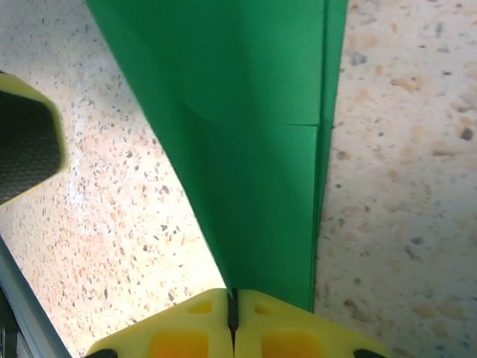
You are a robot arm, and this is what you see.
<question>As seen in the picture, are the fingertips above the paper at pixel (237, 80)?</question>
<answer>no</answer>
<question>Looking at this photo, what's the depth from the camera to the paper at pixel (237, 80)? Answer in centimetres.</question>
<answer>10.6 centimetres</answer>
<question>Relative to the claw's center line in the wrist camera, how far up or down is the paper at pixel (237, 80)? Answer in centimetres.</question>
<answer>4.8 centimetres up</answer>
